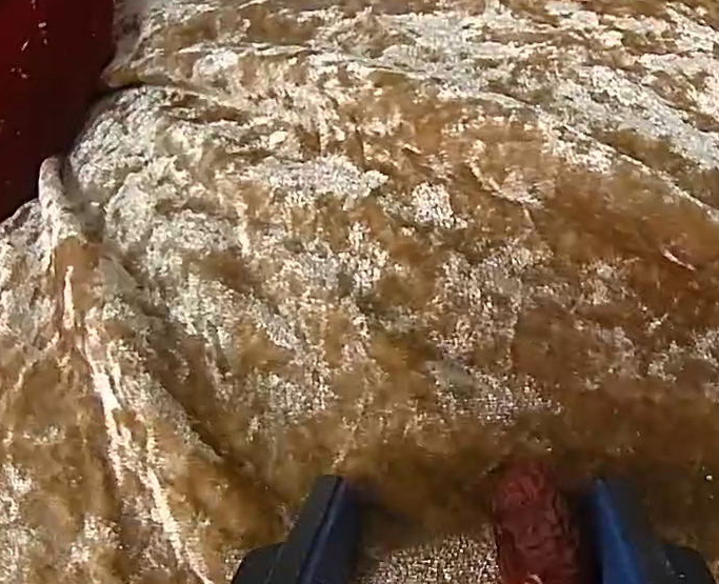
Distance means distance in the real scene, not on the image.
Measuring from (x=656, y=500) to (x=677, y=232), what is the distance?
52 millimetres

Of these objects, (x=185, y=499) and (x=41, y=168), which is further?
(x=41, y=168)

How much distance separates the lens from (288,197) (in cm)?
15.4

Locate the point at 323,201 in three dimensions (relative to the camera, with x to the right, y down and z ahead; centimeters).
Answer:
(-0.9, -2.1, 15.2)

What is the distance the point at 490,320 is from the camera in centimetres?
13.0

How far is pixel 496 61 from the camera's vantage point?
171 millimetres

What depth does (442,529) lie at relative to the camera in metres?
0.112

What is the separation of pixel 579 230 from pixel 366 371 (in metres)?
0.055

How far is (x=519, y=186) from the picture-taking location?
0.439 feet

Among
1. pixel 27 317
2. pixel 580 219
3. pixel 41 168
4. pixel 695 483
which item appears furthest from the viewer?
pixel 41 168

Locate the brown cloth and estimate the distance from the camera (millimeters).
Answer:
[607, 180], 122 millimeters

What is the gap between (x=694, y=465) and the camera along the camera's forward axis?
10.6 centimetres

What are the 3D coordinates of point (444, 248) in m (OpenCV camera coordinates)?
(0.018, -0.009, 0.141)

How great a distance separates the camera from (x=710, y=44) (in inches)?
6.41

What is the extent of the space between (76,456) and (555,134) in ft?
0.411

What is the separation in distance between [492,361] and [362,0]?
0.131 metres

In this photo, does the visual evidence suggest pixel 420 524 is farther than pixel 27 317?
No

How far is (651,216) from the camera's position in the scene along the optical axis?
4.64 inches
